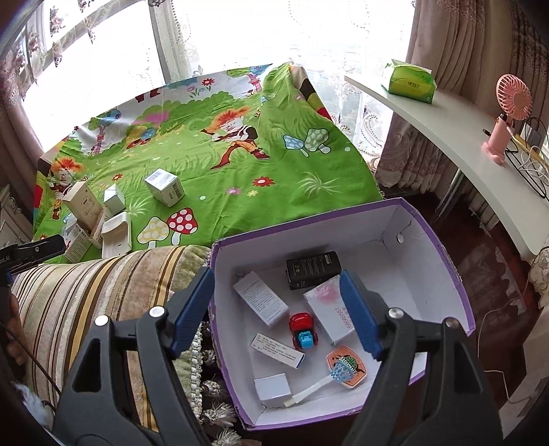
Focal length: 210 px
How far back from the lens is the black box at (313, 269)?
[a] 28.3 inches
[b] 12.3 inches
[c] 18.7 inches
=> [b] 12.3 inches
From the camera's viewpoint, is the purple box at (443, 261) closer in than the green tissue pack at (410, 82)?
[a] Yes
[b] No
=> [a] Yes
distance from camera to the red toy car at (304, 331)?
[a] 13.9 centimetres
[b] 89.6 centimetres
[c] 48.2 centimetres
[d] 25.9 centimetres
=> [d] 25.9 centimetres
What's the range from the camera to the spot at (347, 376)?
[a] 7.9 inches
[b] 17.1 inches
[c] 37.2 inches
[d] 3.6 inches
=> [a] 7.9 inches
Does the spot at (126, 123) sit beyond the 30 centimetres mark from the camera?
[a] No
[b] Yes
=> [b] Yes
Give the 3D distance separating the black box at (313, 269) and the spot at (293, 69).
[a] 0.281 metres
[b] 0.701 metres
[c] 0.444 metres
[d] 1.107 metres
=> [c] 0.444 metres
